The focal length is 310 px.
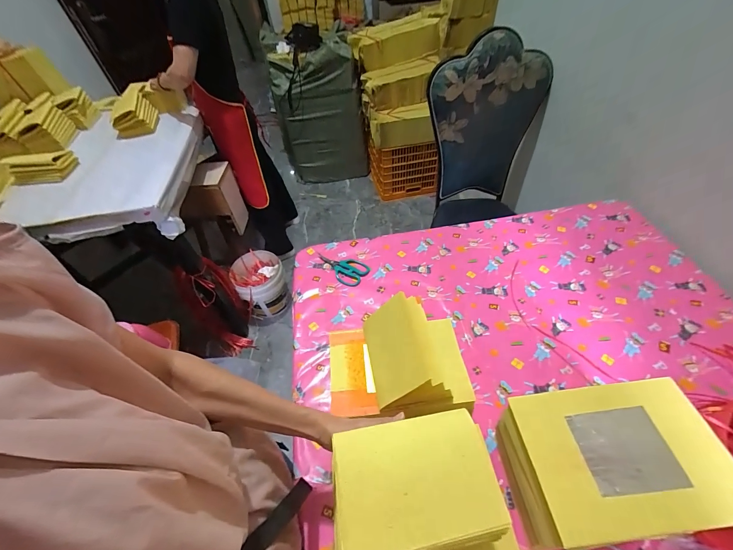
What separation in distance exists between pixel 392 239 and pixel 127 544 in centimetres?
78.2

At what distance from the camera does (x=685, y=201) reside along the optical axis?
1.47 meters

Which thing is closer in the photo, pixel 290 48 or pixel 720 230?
pixel 720 230

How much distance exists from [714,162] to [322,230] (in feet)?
6.51

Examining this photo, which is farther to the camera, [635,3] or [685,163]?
[685,163]

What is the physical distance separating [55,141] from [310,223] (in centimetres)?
117.4

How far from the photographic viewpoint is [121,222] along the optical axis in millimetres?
961

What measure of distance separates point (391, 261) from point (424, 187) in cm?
132.8

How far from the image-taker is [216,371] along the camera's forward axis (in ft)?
1.32

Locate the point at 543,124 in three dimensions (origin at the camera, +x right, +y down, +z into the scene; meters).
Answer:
(0.735, -0.627, 1.298)

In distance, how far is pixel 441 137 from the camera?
1211mm

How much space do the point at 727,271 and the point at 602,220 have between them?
157.1 centimetres

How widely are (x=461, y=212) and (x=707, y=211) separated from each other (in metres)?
1.14

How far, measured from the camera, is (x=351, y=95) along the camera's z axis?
1862 mm

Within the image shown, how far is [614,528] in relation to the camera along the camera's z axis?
34.3 centimetres

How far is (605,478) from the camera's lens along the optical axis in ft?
1.23

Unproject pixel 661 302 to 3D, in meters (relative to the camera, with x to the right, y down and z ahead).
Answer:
(0.657, 0.060, 0.695)

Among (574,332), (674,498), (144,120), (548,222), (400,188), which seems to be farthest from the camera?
(400,188)

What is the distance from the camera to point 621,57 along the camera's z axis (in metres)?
1.08

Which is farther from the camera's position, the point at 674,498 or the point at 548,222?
the point at 548,222

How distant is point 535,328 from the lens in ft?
2.25

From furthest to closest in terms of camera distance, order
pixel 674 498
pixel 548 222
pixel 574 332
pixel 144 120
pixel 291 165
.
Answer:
1. pixel 291 165
2. pixel 144 120
3. pixel 548 222
4. pixel 574 332
5. pixel 674 498

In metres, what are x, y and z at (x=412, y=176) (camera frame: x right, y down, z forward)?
(0.291, -0.622, 1.963)
